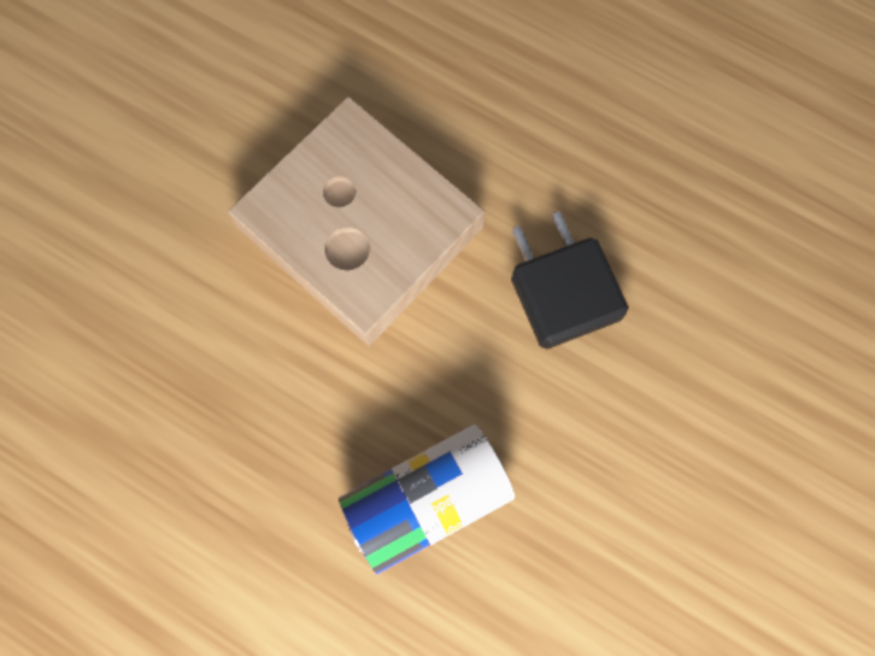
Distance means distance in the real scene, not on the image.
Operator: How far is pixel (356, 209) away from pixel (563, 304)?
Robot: About 9.6 centimeters.
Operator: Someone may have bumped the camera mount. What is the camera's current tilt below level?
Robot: About 75°.
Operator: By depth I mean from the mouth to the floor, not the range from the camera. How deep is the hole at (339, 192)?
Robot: About 0.5 centimeters.
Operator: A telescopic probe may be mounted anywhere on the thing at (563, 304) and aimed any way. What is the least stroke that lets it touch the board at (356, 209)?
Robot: About 1.3 centimeters.
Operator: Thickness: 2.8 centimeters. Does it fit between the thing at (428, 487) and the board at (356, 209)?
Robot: Yep.
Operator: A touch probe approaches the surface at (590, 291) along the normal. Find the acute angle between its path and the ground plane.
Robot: About 90°.
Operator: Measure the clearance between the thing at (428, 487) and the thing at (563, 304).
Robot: About 4.6 centimeters.
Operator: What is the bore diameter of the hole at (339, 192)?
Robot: About 1.4 centimeters.
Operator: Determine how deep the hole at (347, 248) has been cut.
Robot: About 0.5 centimeters.
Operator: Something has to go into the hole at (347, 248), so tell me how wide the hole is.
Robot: About 1.9 centimeters.
